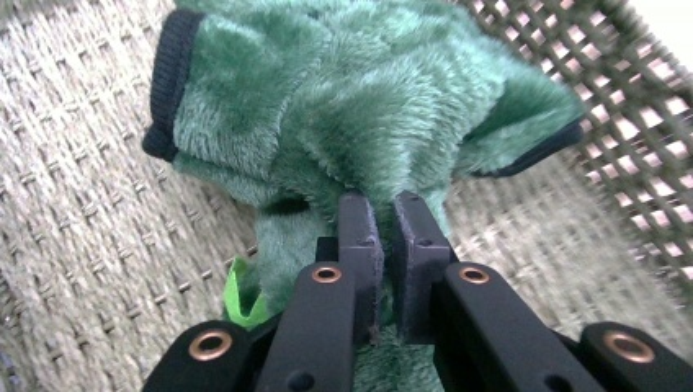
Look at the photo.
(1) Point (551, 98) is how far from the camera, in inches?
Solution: Around 4.7 in.
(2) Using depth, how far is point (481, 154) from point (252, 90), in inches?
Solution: Close to 3.3 in.
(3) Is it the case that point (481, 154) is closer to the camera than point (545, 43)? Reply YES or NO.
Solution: YES.
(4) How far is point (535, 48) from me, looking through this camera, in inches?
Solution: Roughly 6.6 in.
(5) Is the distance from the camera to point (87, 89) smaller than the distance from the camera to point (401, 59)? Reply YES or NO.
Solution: NO.
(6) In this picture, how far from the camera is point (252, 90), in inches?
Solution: I'd estimate 4.6 in.
